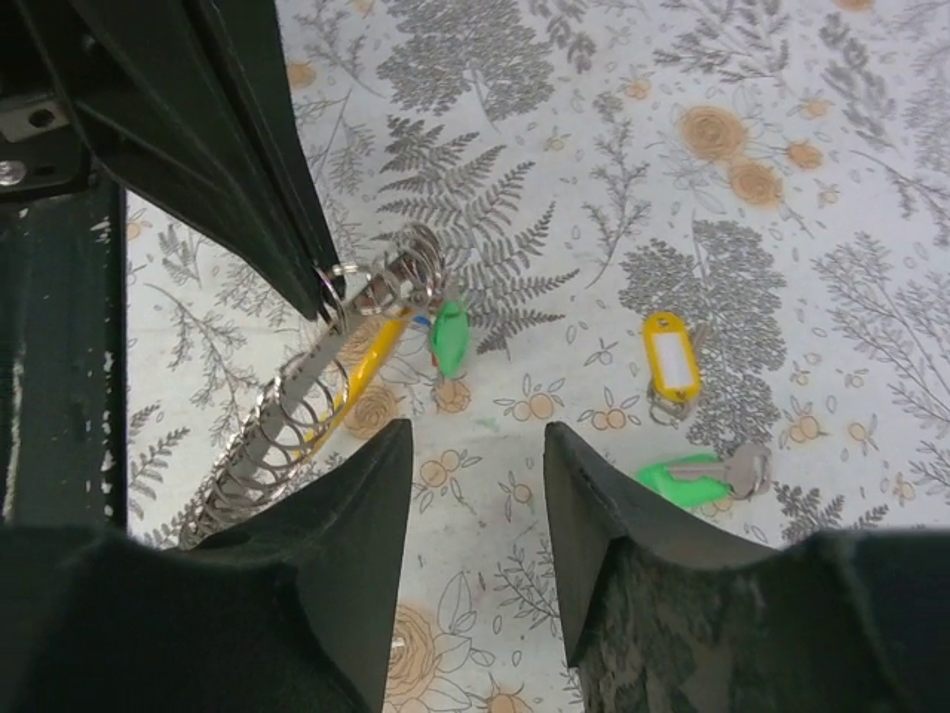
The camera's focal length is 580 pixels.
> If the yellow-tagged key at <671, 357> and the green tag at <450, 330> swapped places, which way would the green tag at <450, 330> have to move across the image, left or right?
right
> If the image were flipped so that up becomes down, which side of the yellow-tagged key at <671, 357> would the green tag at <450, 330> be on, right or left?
left
